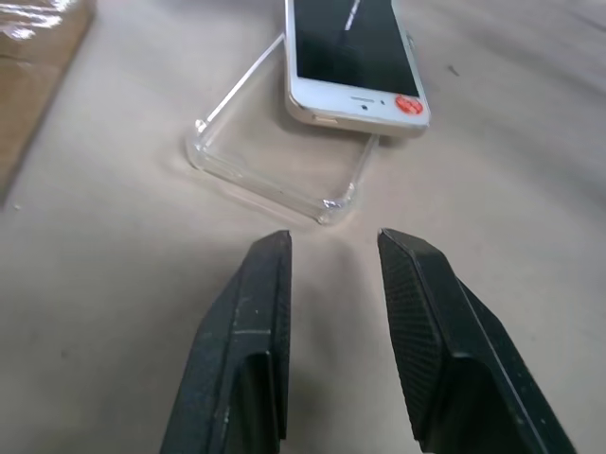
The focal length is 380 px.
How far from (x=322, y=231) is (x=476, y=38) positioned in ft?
0.516

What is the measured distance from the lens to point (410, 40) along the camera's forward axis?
0.177 m

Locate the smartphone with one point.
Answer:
[352,66]

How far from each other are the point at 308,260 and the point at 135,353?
5.0 centimetres

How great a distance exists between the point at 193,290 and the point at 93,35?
0.368 feet

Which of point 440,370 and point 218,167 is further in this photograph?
point 218,167

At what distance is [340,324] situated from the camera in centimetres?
9.6

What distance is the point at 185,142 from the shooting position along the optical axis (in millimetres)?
122

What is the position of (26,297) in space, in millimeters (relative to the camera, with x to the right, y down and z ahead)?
(-66, 17, 88)

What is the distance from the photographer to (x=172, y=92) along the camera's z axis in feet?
0.432

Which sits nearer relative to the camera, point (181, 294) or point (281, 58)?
point (181, 294)

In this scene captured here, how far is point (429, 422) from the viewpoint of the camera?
0.068 meters

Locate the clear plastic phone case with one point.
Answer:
[271,165]

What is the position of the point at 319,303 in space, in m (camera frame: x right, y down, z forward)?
(0.004, 0.020, 0.099)

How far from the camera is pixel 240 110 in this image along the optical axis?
0.442ft

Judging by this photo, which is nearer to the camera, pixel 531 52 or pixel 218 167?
pixel 218 167

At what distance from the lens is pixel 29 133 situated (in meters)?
0.111

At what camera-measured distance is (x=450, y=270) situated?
7.4 centimetres
